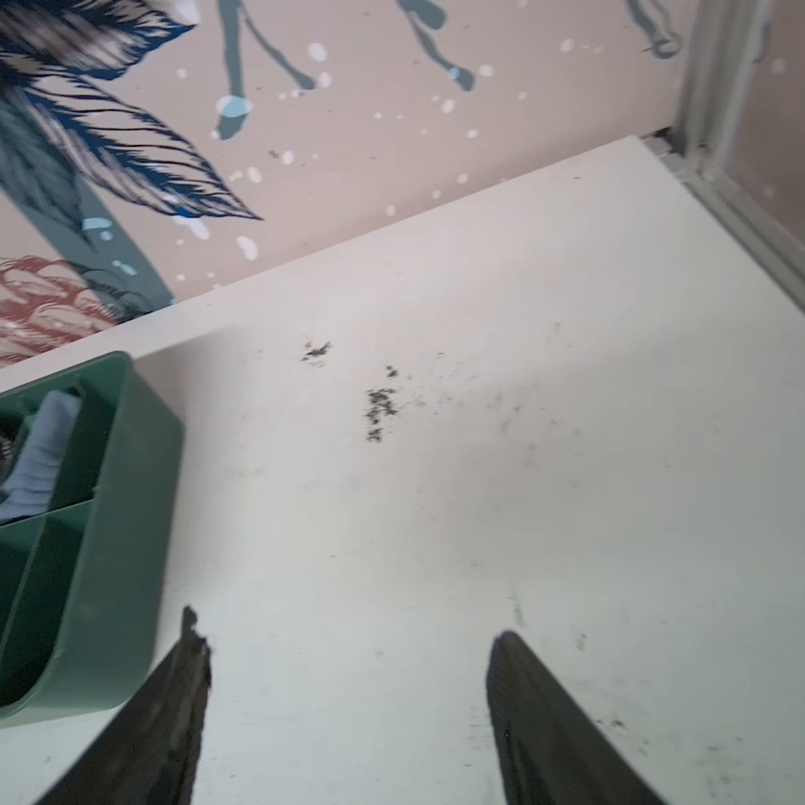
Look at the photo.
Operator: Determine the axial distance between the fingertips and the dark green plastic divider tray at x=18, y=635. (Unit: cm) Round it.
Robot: 13 centimeters forward.
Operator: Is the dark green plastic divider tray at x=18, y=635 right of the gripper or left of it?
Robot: That's left.
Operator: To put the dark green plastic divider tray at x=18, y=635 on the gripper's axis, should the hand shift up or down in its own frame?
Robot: The gripper should go down.
